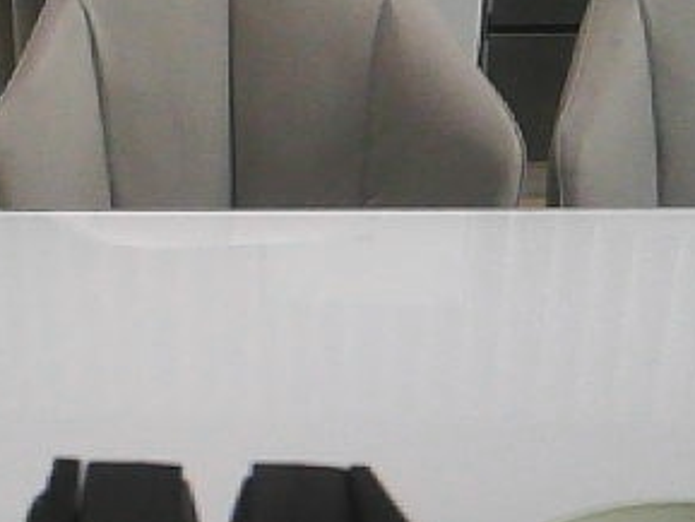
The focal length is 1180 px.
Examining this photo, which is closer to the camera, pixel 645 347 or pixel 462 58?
pixel 645 347

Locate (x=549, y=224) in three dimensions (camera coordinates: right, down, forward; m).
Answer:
(0.140, -0.025, 0.852)

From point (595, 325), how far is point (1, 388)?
0.331m

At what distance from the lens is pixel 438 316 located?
0.691 metres

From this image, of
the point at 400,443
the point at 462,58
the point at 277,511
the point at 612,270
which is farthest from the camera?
the point at 462,58

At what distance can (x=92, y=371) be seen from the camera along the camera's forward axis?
1.971 feet

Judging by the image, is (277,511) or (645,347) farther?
(645,347)

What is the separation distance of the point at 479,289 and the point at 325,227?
145 mm

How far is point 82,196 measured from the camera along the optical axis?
3.392 feet

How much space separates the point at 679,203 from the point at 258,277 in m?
0.571

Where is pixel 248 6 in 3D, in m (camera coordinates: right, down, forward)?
(-0.094, -0.243, 1.123)

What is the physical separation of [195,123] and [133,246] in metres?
0.352

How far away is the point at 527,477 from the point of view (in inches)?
20.65

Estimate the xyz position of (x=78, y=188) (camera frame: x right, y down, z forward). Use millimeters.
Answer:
(-239, -65, 1031)

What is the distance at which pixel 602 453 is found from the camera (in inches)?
21.60

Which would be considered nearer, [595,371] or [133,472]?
[133,472]

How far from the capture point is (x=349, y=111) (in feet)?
3.644

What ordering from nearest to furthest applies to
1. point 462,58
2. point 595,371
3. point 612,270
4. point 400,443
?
point 400,443, point 595,371, point 612,270, point 462,58

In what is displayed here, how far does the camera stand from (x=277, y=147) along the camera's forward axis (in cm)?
112.5

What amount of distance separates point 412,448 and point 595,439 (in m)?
0.086

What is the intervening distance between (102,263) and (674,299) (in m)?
0.351

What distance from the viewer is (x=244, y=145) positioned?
3.709 feet

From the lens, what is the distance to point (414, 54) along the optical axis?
1090mm
